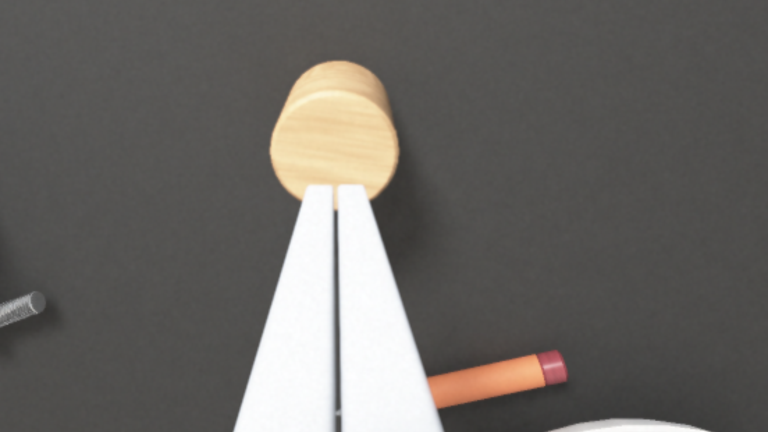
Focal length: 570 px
(1) sideways move needed to align with the marker? Answer in cm. Round it.
Solution: right: 6
(2) How far apart are the jaw tips and the cylinder? Answer in cm. Round it. Digits only.
Solution: 4
(3) Is the point at x=704, y=140 less than 6.9 cm from where the fingers end?
Solution: no
(4) How far left or right of the fingertips is the point at x=600, y=344? Answer in cm. Round it.
Solution: right: 10
(5) Does the TCP fall short of the marker after 7 cm along its heading?
Solution: no
